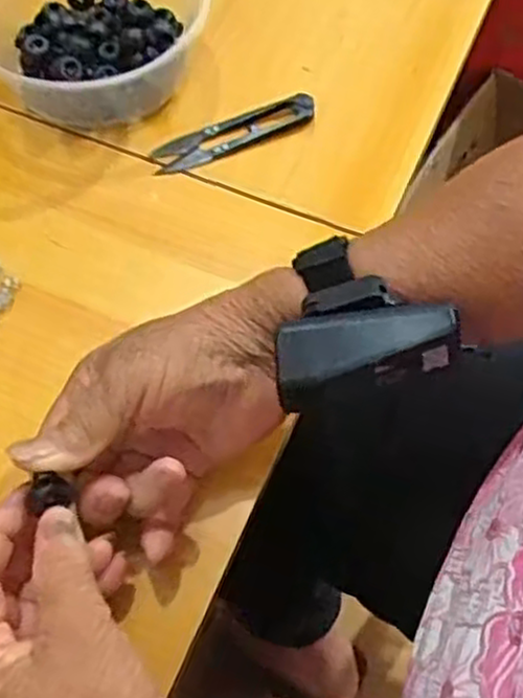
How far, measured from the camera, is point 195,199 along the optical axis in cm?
46.1

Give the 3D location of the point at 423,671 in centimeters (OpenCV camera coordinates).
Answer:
(6.8, 13.5, 33.0)

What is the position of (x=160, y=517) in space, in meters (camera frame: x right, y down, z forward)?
(-0.045, 0.076, 0.360)

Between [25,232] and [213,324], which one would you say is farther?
[25,232]

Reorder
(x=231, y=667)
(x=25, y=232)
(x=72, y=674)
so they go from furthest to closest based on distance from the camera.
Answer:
(x=231, y=667) → (x=25, y=232) → (x=72, y=674)

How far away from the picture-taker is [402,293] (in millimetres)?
314

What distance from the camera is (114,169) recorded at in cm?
47.3

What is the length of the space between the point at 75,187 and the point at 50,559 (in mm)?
233

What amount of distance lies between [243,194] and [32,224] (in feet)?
0.392

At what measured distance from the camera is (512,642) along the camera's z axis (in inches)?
10.71

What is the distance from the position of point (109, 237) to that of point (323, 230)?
0.397ft

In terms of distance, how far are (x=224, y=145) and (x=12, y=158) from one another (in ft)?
0.409

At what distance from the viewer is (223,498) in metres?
0.386

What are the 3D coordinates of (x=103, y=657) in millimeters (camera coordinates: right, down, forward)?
(-58, 113, 294)

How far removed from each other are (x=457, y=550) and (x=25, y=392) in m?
0.227

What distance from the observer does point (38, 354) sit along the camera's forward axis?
1.394 ft

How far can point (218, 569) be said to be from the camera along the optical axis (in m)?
0.375

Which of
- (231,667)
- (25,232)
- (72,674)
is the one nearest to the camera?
(72,674)

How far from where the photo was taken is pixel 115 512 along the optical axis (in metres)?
0.349

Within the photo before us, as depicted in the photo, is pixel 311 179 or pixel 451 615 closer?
pixel 451 615

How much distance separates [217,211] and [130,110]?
0.295 feet

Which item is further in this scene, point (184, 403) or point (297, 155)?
point (297, 155)

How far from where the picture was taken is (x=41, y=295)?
43.9cm
